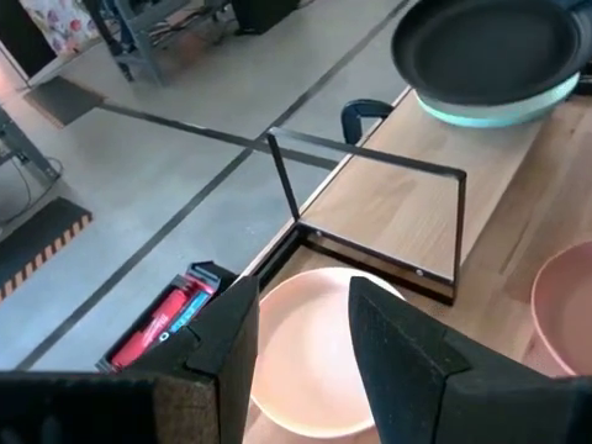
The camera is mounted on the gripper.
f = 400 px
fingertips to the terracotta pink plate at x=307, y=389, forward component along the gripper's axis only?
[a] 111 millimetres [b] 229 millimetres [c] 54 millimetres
[b] 229 millimetres
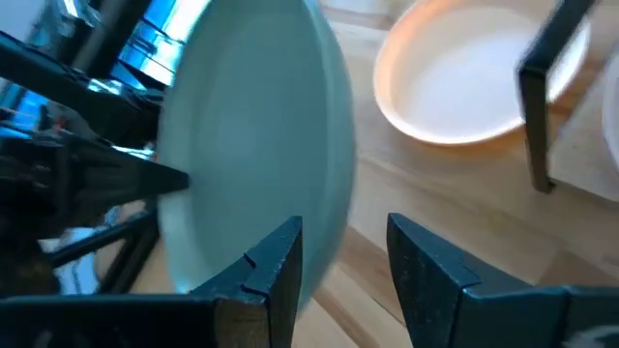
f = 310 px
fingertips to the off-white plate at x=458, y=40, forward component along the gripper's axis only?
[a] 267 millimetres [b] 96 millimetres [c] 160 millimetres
[a] 267 millimetres
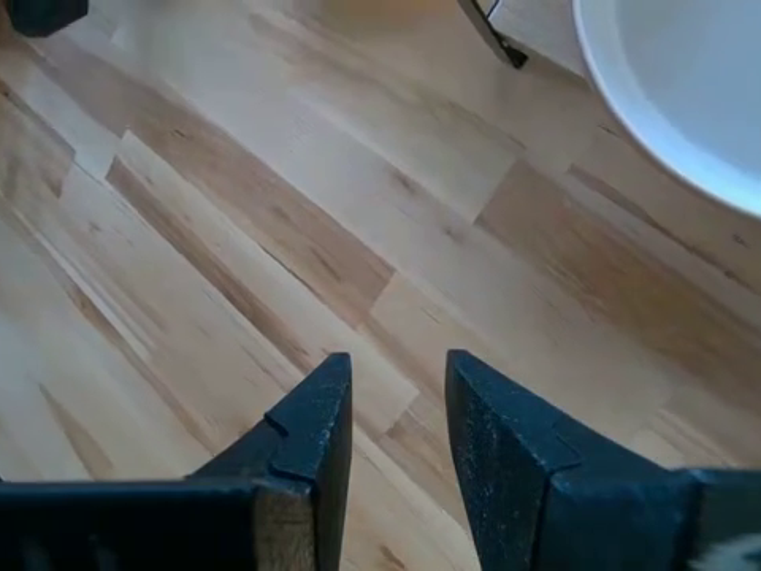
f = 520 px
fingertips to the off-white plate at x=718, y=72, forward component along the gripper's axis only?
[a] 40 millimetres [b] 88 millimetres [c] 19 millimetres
[b] 88 millimetres
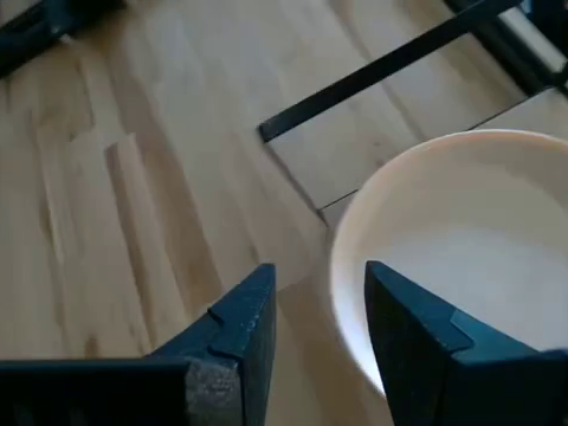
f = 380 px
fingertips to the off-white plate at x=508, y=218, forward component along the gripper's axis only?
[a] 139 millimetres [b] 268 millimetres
[a] 139 millimetres
